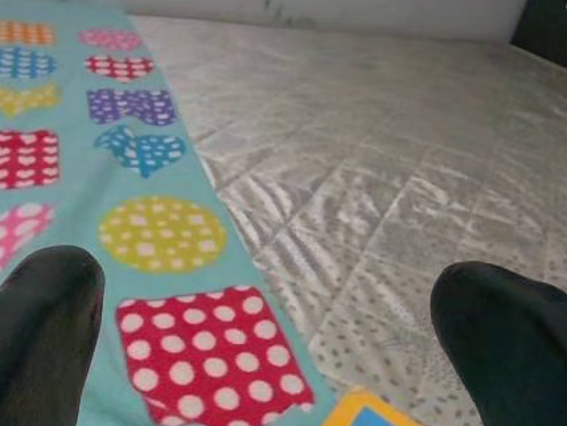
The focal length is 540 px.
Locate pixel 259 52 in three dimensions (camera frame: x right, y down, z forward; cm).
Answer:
(-5.9, -37.5, 127.3)

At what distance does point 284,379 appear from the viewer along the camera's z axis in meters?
0.436

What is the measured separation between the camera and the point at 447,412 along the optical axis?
452 mm

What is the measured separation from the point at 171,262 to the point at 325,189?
28.3 cm

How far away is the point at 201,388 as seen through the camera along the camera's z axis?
408mm

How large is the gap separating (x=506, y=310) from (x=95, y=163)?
64.5 centimetres

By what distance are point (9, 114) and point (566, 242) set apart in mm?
784

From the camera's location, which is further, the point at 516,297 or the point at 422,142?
the point at 422,142

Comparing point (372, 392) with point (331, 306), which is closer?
point (372, 392)

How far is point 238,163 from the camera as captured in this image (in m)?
0.759

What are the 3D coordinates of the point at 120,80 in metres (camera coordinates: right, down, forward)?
(-0.288, -0.234, 0.933)

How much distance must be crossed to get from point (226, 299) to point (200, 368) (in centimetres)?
9.1

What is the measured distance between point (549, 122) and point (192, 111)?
0.802m

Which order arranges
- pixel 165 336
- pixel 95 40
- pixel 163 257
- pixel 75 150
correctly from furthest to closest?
pixel 95 40
pixel 75 150
pixel 163 257
pixel 165 336

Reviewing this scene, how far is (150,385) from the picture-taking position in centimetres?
39.8

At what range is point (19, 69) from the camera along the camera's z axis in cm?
87.9

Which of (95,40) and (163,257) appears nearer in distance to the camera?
(163,257)

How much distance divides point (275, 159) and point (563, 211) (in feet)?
1.421

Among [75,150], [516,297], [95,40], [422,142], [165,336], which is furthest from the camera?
[95,40]

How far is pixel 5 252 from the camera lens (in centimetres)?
48.9

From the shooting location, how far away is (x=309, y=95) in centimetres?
106.6

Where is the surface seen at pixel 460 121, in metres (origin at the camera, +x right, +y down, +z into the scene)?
(0.350, -0.181, 1.109)

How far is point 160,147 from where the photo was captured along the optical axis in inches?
29.32
